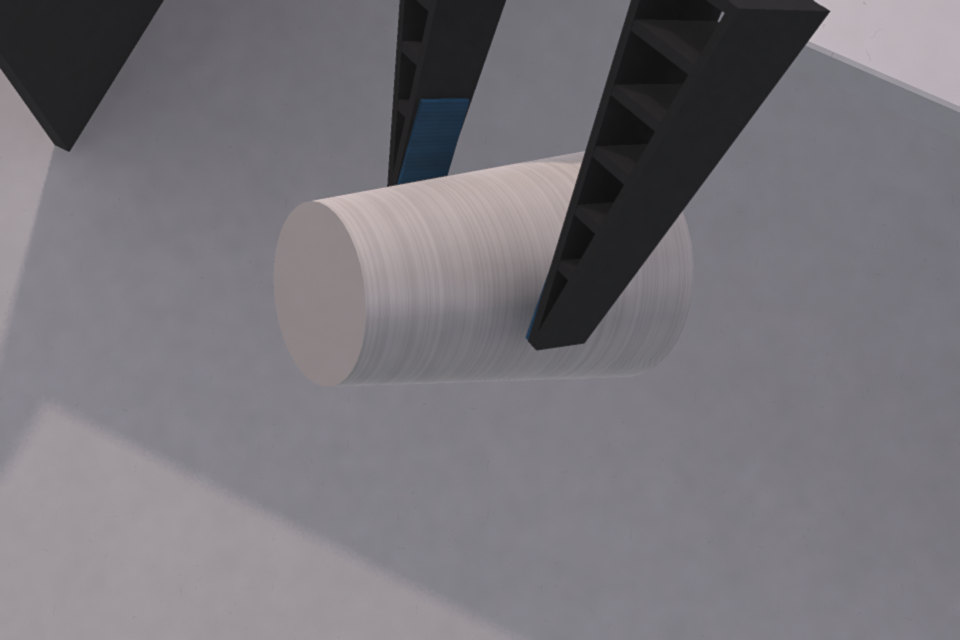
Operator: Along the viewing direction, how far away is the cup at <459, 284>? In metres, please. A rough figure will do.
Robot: 0.4 m
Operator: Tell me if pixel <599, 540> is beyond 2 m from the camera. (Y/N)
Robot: N
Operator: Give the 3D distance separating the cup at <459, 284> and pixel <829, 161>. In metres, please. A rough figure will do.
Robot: 1.4 m
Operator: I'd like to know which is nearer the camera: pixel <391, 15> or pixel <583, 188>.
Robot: pixel <583, 188>
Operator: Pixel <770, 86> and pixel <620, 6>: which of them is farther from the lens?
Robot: pixel <620, 6>
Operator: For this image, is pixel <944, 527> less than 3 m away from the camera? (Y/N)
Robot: Y
